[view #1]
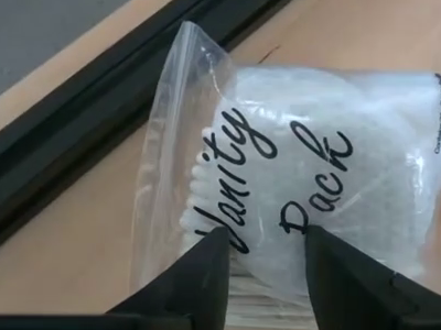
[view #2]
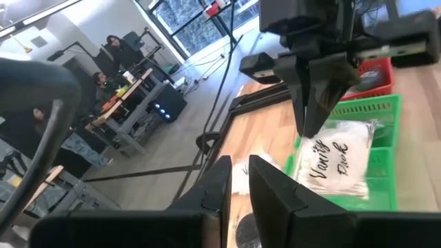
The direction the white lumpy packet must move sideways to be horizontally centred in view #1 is left.
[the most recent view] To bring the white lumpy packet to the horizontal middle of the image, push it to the left.
